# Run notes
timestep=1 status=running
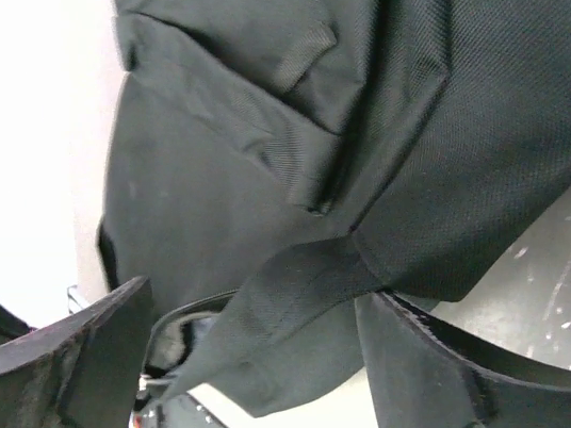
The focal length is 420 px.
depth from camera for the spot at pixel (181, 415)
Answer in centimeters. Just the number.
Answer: 39.0
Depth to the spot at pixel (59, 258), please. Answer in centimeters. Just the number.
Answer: 70.9
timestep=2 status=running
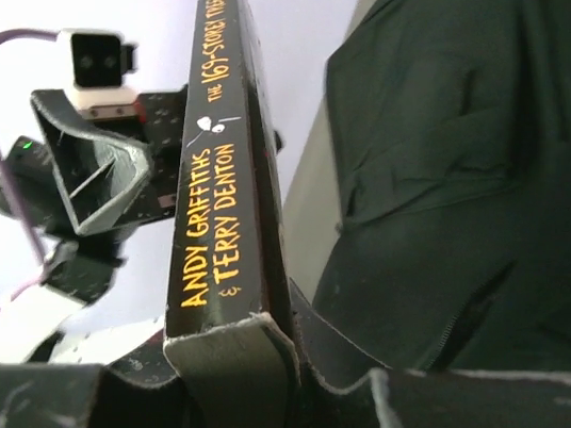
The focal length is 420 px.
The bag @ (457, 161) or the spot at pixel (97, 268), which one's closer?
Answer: bag @ (457, 161)
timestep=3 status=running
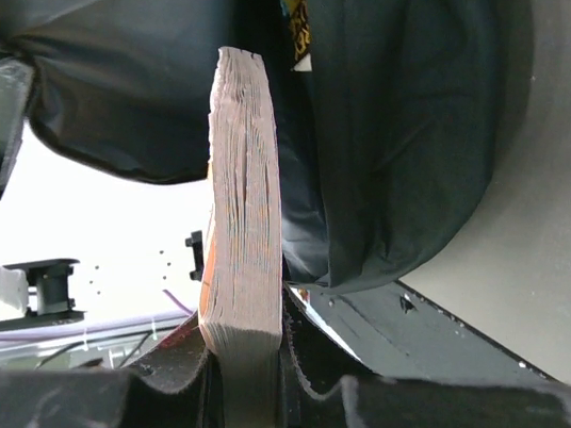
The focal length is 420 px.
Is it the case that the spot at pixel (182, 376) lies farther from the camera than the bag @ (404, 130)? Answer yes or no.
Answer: no
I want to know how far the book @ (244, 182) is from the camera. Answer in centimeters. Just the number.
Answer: 10.4
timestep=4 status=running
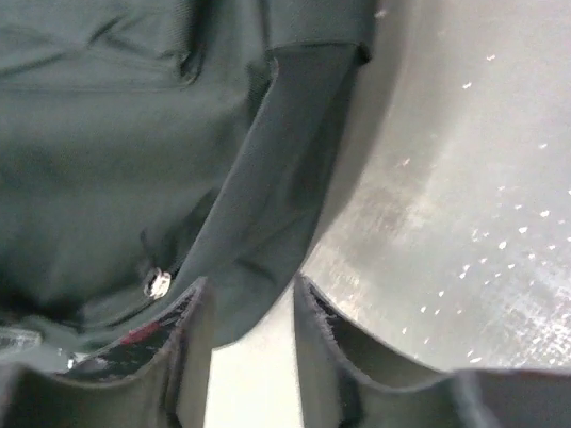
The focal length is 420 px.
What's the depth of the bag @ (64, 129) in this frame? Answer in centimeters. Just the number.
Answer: 22.5
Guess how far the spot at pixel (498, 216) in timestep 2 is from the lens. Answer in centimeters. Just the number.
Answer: 28.0
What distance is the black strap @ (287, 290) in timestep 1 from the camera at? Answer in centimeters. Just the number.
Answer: 14.9
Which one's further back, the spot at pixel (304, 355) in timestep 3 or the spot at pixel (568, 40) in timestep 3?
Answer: spot at pixel (568, 40) in timestep 3
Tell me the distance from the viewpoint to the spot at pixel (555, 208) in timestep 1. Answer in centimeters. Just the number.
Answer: 14.5
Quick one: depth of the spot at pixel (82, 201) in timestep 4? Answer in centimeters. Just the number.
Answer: 24.7
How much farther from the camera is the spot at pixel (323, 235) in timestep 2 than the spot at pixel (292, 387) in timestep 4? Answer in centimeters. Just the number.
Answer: 34.3
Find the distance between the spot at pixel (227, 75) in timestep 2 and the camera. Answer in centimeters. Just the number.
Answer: 12.0
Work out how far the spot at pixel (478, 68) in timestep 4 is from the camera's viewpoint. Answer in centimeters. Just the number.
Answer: 21.8
